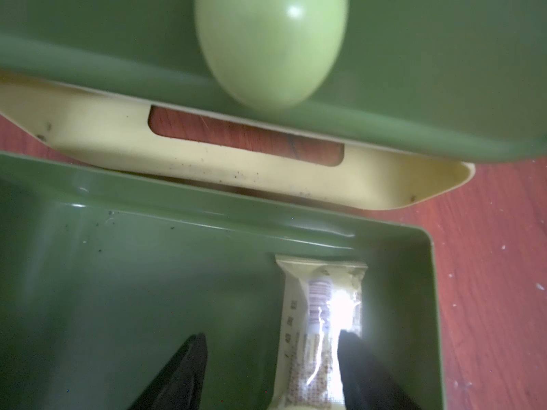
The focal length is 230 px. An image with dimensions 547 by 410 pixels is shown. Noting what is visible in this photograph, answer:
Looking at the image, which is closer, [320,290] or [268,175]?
[320,290]

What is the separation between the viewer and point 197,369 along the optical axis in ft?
0.267

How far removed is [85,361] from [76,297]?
0.029 meters

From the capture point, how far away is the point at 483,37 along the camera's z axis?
5.1 centimetres

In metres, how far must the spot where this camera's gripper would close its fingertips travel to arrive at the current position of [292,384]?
0.040

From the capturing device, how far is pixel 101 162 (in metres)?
0.132

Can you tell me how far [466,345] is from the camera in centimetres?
14.5

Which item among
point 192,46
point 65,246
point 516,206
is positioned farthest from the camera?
point 516,206

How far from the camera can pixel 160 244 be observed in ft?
0.427

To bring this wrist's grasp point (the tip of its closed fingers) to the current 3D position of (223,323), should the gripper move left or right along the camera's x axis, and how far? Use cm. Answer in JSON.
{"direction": "left", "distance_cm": 2.8}

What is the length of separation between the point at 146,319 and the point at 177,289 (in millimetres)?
20

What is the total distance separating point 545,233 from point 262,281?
224 millimetres

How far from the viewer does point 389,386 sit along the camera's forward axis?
0.062m

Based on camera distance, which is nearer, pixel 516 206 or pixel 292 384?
pixel 292 384

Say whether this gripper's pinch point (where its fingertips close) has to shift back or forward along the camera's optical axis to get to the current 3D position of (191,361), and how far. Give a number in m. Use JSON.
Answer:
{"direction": "back", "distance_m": 0.019}

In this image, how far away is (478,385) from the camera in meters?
0.140

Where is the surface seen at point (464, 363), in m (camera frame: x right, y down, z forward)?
(0.120, 0.093, 0.142)

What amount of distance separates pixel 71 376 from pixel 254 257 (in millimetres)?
102

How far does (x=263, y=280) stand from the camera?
5.26 inches

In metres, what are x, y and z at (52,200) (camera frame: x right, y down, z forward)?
(-0.119, -0.002, 0.124)

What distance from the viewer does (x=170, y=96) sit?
5.8 cm

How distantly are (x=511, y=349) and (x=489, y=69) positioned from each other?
0.610 feet

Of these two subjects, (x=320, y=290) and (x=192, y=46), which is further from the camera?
(x=320, y=290)

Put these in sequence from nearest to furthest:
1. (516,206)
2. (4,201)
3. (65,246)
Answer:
1. (4,201)
2. (65,246)
3. (516,206)

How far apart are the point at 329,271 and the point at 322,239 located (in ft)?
0.065

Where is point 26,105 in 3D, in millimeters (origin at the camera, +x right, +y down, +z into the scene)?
(-109, -41, 102)

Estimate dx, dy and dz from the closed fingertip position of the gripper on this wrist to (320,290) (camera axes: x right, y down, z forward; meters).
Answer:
(0.024, -0.009, 0.027)
